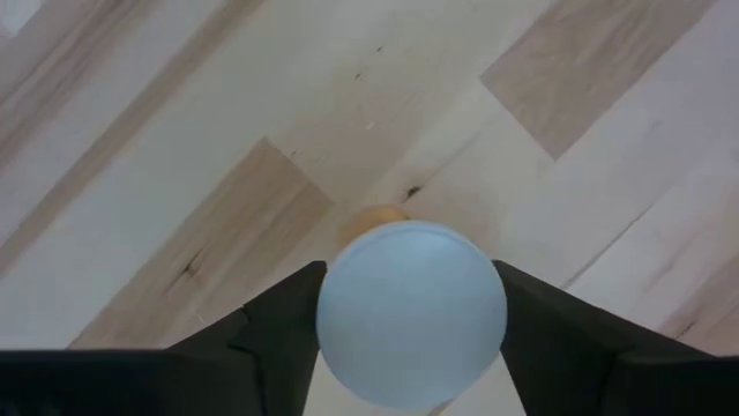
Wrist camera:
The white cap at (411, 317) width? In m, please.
0.043 metres.

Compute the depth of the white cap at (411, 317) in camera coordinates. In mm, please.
84 millimetres.

